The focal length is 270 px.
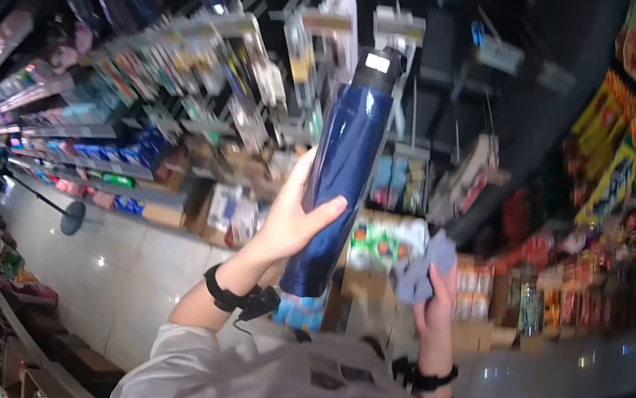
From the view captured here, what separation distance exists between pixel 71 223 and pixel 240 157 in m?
2.03

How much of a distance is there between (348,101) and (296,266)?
20.6 centimetres

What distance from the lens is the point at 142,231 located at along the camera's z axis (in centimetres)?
152.6

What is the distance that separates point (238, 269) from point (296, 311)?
3.634 ft

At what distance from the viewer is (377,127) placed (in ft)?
0.87

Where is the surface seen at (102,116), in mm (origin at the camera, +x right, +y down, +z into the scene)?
(-703, -285, 659)

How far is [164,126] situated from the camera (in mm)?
875

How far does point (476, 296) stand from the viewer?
1.15 metres

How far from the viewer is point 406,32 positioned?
417 millimetres

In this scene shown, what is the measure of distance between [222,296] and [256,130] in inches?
23.92

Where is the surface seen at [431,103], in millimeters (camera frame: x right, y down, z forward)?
(395, -325, 835)

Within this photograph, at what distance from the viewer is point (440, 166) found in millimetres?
894

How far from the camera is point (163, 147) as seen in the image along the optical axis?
38.50 inches

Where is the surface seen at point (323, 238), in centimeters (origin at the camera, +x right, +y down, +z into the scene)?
(0.6, 4.5, 31.0)

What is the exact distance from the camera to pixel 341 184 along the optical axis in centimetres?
28.4

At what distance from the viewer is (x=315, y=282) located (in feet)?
1.12

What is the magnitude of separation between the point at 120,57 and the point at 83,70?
23.6cm

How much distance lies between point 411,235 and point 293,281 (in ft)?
0.64
